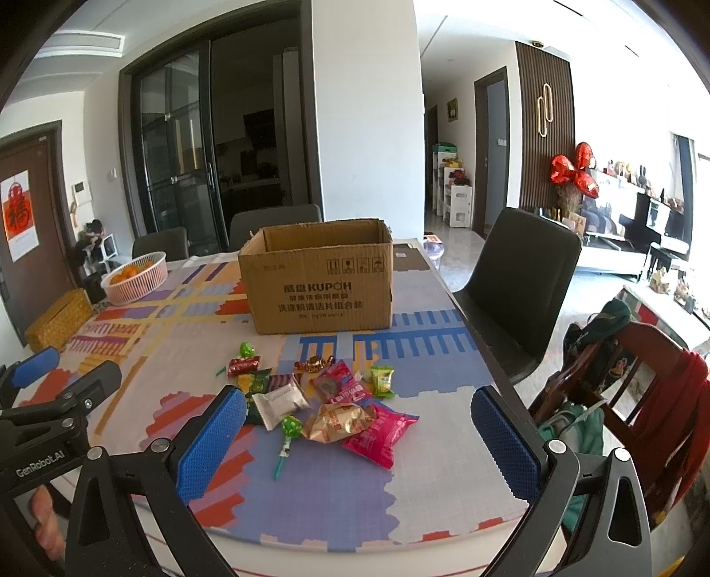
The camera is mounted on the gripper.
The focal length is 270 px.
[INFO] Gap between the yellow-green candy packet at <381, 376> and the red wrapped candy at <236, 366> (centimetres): 16
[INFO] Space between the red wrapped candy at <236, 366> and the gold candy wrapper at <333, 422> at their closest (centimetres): 13
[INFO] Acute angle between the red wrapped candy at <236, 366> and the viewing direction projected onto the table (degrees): 77
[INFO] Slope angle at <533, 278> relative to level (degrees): 73
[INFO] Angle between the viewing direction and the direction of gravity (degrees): 63
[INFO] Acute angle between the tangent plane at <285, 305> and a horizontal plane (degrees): 86
